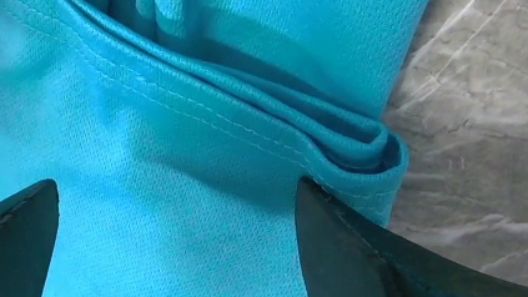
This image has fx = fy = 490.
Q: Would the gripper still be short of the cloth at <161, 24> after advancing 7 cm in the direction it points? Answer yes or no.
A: no
